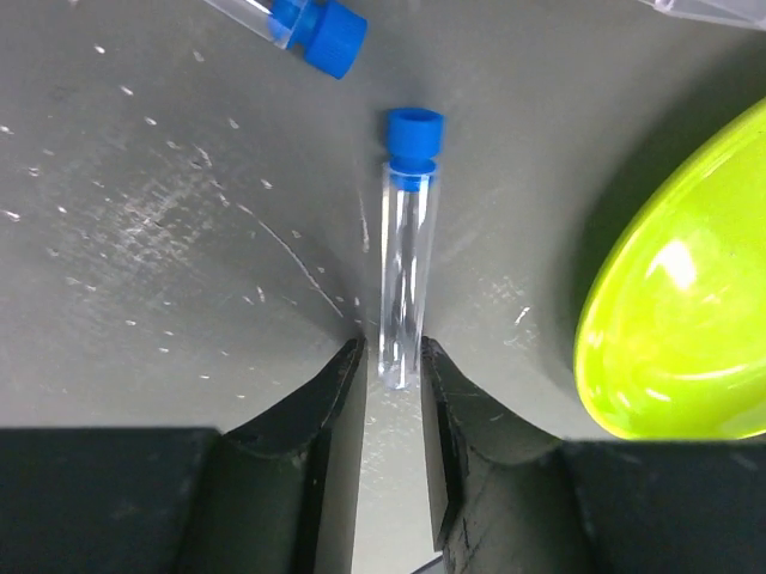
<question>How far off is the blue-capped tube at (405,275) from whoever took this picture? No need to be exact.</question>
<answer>13 centimetres</answer>
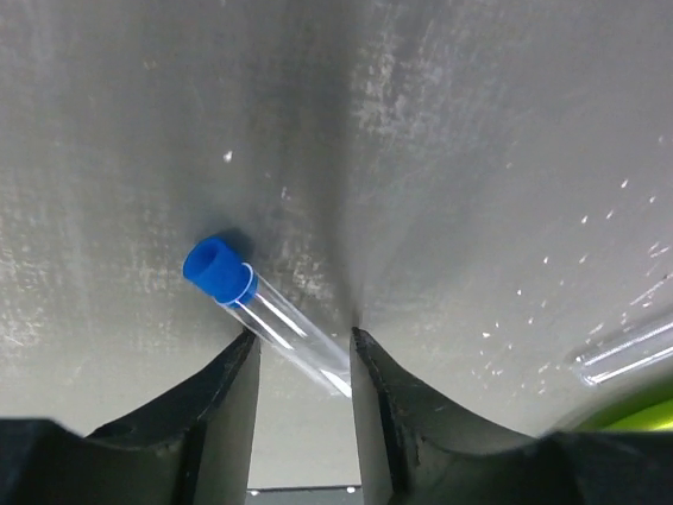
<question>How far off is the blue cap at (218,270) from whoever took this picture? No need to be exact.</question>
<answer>11 centimetres</answer>
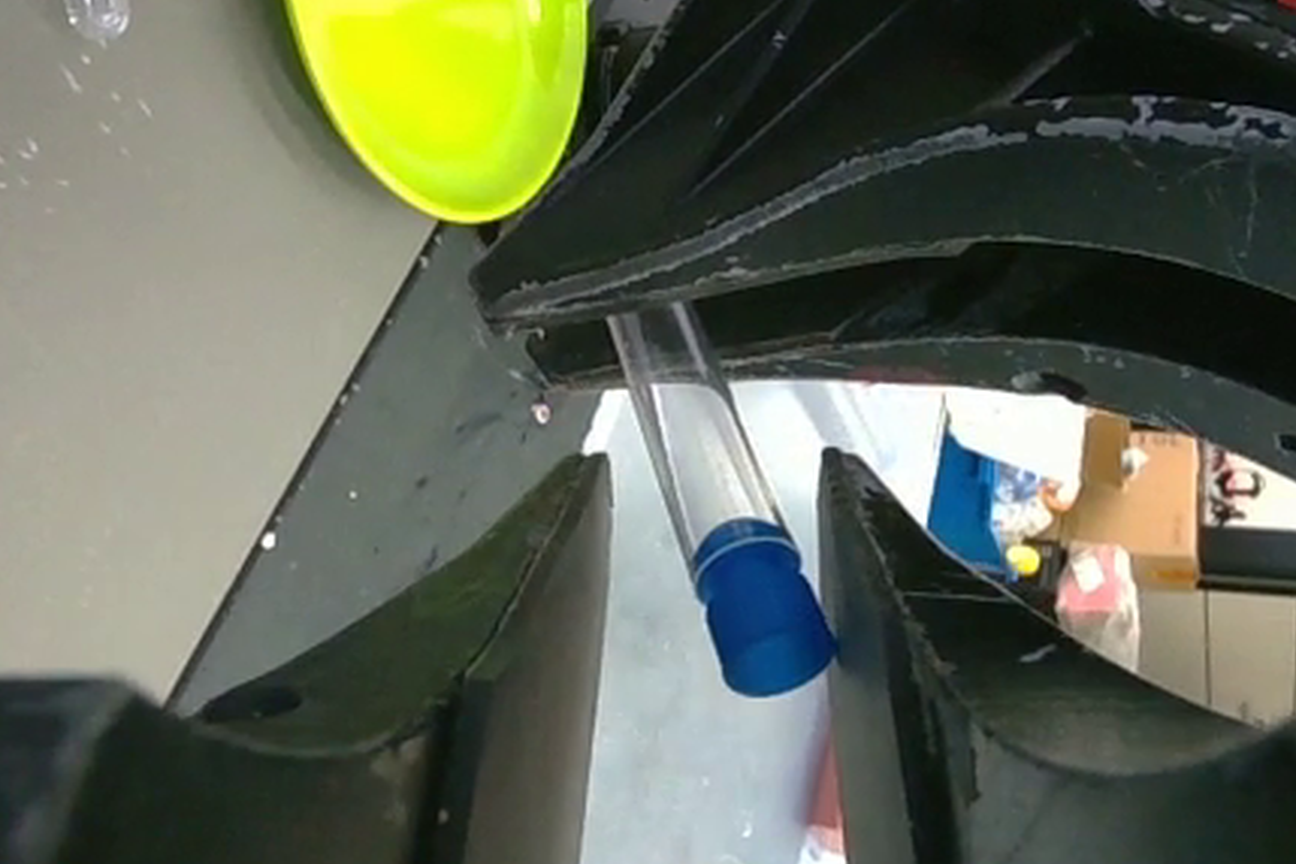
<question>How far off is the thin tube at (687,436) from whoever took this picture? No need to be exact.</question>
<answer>15 centimetres</answer>
